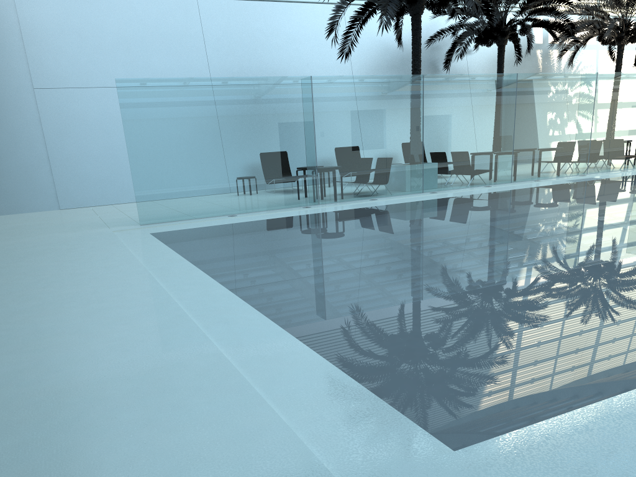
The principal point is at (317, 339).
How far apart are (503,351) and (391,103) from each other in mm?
10329

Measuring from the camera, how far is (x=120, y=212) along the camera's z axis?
1361 centimetres

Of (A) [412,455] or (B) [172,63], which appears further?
(B) [172,63]

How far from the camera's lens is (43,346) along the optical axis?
4073 mm

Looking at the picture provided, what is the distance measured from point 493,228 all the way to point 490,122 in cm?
695

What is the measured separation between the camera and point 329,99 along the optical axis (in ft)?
38.2

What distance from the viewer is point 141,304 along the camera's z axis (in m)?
5.04

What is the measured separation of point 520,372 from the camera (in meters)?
3.20

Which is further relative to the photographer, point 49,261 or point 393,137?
point 393,137

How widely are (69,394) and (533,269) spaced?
4492 mm

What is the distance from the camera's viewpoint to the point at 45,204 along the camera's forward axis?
15184 mm

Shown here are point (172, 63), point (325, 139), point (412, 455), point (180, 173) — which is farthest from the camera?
point (172, 63)

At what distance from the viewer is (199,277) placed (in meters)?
6.15

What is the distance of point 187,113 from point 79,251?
3996mm

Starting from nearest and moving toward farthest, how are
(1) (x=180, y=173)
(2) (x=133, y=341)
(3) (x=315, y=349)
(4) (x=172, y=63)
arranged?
1. (3) (x=315, y=349)
2. (2) (x=133, y=341)
3. (1) (x=180, y=173)
4. (4) (x=172, y=63)

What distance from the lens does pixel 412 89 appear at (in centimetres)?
1242

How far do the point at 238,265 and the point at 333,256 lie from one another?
1198mm

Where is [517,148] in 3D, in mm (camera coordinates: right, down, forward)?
(5210, -5002, 14172)

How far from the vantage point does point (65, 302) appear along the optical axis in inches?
208

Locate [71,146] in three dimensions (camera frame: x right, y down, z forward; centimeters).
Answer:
(-699, -545, 1533)

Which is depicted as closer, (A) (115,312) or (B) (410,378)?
(B) (410,378)

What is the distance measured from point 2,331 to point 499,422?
399cm

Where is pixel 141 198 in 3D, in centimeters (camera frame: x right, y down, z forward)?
(-345, -276, 1061)
